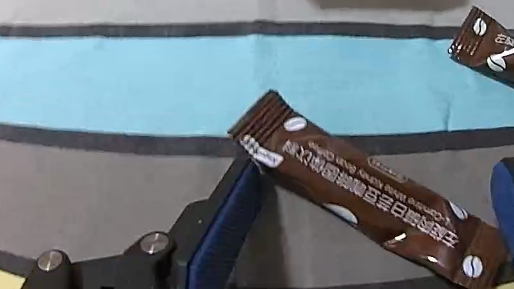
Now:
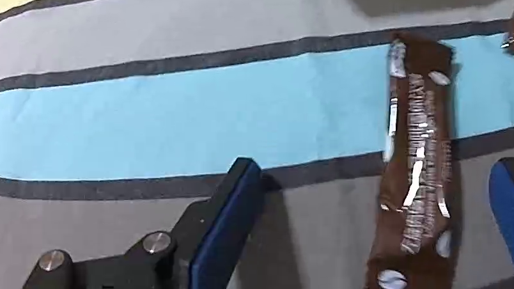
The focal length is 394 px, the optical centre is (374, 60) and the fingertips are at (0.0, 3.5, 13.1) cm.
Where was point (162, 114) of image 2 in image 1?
[115, 75]
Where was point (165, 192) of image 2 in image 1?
[107, 147]
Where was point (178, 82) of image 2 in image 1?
[135, 47]
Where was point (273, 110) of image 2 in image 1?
[215, 84]
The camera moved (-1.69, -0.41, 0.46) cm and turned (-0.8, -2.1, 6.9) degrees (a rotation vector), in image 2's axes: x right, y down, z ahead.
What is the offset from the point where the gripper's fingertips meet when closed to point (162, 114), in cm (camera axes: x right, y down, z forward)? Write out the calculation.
Same point in image 1: (115, 75)
Lens distortion: too large to triangulate
Depth ≈ 12.9 cm
Right of the camera ≈ -7.8 cm
Down from the camera ≈ 2.0 cm
From the fingertips = (right, down, depth) - fingertips = (-7.8, 2.0, 12.9) - (0.0, 3.5, 13.1) = (-7.8, -1.5, -0.2) cm
Between the fingers? no
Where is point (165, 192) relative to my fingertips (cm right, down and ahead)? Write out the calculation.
Same point in image 1: (107, 147)
Lens distortion: too large to triangulate
Depth ≈ 11.2 cm
Right of the camera ≈ -6.9 cm
Down from the camera ≈ 4.4 cm
From the fingertips = (right, down, depth) - fingertips = (-6.9, 4.4, 11.2) - (0.0, 3.5, 13.1) = (-6.9, 0.9, -1.9) cm
Between the fingers? no
